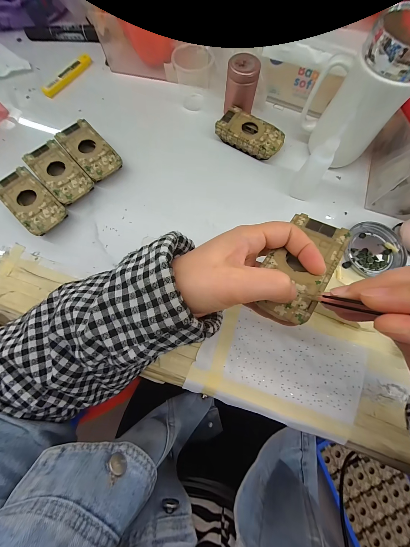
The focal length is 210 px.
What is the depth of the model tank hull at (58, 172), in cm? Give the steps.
Edge pixels: (37, 148), (81, 197)
True span across the view ≈ 9.0 cm
Span in pixels = sqrt((81 - 37)^2 + (197 - 148)^2) = 66 px
Depth = focal length * true span / span in pixels = 210 * 9.0 / 66 = 28.6 cm
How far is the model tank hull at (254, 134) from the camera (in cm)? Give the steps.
Edge pixels: (217, 120), (278, 151)
True span across the view ≈ 10.4 cm
Span in pixels = sqrt((278 - 217)^2 + (151 - 120)^2) = 68 px
Depth = focal length * true span / span in pixels = 210 * 10.4 / 68 = 32.1 cm
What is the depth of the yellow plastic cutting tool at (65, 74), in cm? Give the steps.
Edge pixels: (44, 95), (90, 57)
True span across the view ≈ 9.9 cm
Span in pixels = sqrt((90 - 44)^2 + (95 - 57)^2) = 60 px
Depth = focal length * true span / span in pixels = 210 * 9.9 / 60 = 34.6 cm
